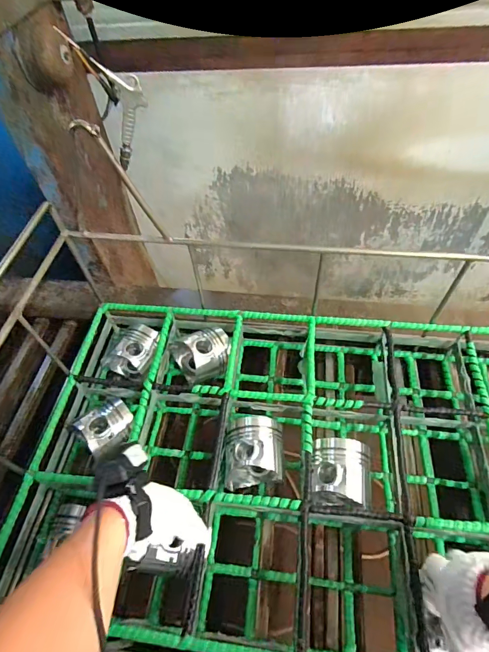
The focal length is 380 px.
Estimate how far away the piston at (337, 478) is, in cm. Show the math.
Edge pixels: (341, 437), (341, 507)
Physical size ≈ 10.5 cm
Apparent size = 507 − 437 = 70 px
Depth = focal length × physical size ÷ apparent size = 380 × 10.5 ÷ 70 = 57.0 cm
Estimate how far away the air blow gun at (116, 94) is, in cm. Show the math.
Edge pixels: (57, 28), (126, 170)
Physical size ≈ 29.8 cm
Apparent size = √((126 − 57)² + (170 − 28)²) = 158 px
Depth = focal length × physical size ÷ apparent size = 380 × 29.8 ÷ 158 = 71.7 cm
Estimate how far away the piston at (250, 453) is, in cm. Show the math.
Edge pixels: (253, 415), (253, 487)
Physical size ≈ 11.1 cm
Apparent size = 487 − 415 = 72 px
Depth = focal length × physical size ÷ apparent size = 380 × 11.1 ÷ 72 = 58.6 cm
